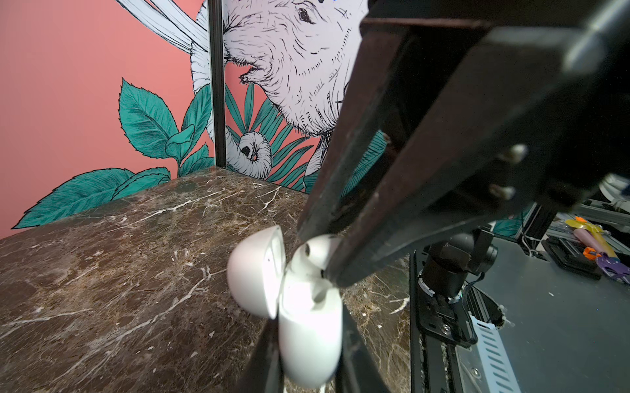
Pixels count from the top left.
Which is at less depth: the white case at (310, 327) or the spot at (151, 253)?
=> white case at (310, 327)
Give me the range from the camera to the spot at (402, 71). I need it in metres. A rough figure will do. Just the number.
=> 0.07
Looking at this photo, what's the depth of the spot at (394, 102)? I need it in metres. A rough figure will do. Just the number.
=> 0.08
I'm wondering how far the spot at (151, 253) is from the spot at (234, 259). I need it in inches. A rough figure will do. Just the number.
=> 17
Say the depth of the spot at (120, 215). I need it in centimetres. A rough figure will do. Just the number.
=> 51
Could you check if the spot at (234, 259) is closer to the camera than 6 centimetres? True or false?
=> False.
